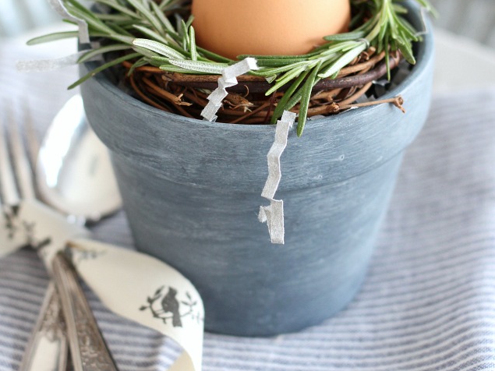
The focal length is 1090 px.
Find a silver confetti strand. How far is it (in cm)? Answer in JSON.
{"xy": [274, 180], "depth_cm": 28.1}
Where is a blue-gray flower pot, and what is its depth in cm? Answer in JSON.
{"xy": [226, 199], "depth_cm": 30.2}
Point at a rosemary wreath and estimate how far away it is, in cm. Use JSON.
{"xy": [169, 35], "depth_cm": 31.6}
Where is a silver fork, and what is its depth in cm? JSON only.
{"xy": [77, 313], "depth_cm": 35.0}
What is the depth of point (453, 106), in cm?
42.1
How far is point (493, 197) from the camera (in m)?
0.38
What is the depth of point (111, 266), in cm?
34.3
